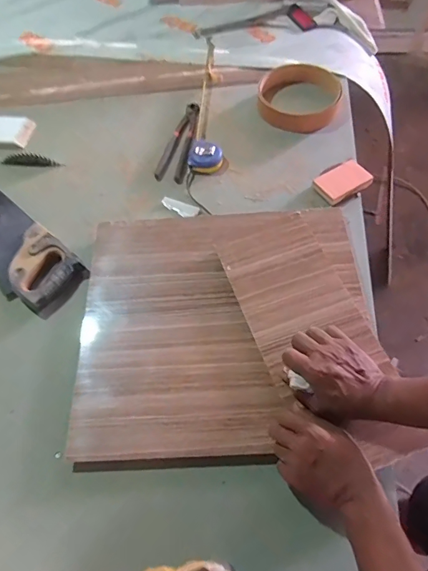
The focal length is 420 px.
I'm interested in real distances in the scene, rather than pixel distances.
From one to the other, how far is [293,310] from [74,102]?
2.488 feet

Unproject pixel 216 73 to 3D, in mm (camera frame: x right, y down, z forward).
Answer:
(7, -513, 1008)

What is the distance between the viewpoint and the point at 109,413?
592 millimetres

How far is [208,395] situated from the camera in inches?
23.70

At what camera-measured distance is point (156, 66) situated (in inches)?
41.64

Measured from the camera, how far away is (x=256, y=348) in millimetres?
628

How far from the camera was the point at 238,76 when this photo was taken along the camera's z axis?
3.268 feet

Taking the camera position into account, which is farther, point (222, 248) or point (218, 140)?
point (218, 140)

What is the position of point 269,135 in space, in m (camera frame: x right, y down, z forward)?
(0.119, -0.322, 0.897)

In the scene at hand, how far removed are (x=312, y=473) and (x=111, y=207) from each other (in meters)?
0.585

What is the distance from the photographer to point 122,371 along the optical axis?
24.65 inches

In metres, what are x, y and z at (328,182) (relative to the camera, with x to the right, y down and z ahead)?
(0.217, -0.196, 0.788)

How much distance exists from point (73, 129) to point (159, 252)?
430 millimetres

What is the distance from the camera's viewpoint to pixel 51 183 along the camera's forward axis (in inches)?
33.75

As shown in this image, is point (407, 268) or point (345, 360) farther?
point (407, 268)

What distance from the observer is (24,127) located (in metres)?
0.957

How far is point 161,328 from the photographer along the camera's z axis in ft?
2.167

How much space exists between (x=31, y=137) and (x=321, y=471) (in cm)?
90.0

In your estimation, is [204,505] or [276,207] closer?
[204,505]

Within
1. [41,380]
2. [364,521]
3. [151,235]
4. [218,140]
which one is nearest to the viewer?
[364,521]

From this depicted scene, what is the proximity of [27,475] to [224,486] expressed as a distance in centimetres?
26.7

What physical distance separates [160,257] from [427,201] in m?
1.599

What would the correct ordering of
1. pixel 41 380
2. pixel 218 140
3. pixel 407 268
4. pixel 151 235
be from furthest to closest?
pixel 407 268, pixel 218 140, pixel 151 235, pixel 41 380
